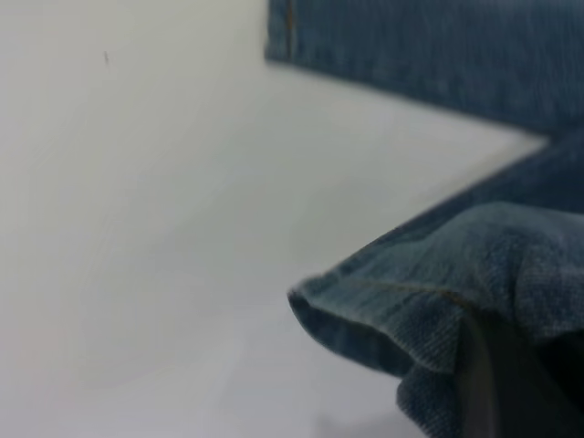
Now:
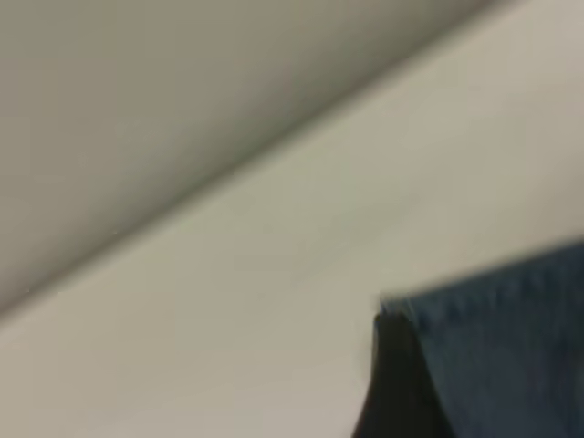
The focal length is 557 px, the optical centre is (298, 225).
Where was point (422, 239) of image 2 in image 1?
out of view
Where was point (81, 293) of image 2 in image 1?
out of view
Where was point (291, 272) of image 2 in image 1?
out of view
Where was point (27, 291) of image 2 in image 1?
out of view
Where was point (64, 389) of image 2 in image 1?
out of view
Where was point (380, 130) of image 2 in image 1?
out of view
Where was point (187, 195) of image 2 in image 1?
out of view
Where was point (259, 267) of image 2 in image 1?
out of view
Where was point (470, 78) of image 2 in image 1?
out of view
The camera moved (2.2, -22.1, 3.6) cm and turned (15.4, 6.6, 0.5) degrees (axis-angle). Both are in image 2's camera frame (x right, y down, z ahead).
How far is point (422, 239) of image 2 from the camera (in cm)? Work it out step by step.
Match in image 1: out of view, so can't triangulate
Depth ~ 42.6 cm
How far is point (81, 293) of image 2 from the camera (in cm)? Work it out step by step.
Match in image 1: out of view, so can't triangulate
Depth ~ 52.9 cm
